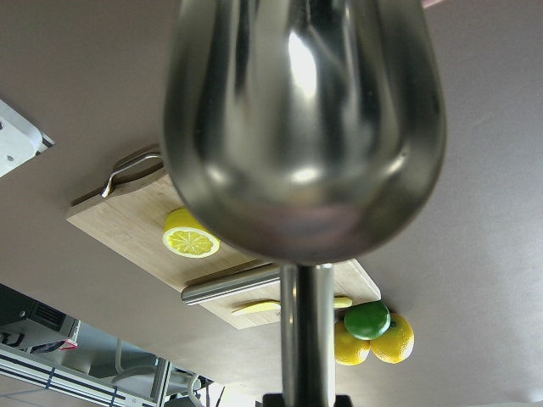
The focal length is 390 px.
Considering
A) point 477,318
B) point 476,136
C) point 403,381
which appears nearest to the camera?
point 476,136

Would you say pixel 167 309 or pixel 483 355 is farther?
pixel 483 355

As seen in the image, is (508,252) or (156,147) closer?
(156,147)

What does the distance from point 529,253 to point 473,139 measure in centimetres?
21.1

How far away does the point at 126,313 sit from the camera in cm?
63.2

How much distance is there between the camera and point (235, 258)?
46.3cm

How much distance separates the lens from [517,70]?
0.938 ft

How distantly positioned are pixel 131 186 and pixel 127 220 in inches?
1.89

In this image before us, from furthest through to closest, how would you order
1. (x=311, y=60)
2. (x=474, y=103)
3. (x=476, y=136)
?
(x=476, y=136), (x=474, y=103), (x=311, y=60)

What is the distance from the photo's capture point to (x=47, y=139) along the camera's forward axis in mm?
358

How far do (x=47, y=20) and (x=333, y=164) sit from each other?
0.895 ft

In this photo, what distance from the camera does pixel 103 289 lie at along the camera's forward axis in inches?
22.62

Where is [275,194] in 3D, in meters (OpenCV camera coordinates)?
(0.001, -0.002, 0.100)

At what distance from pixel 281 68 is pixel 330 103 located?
1.5 cm

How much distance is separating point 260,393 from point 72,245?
2.159ft

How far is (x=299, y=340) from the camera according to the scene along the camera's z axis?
11.3 centimetres

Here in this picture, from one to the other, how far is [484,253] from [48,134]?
0.480m

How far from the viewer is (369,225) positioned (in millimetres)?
103

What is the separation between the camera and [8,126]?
0.329 metres

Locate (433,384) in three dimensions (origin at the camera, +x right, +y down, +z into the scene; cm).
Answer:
(34.6, 39.1, 83.9)

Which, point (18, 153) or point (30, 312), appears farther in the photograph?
point (30, 312)

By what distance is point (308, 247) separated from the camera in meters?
0.103

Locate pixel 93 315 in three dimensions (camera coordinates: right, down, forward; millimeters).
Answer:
(-294, 187, 645)
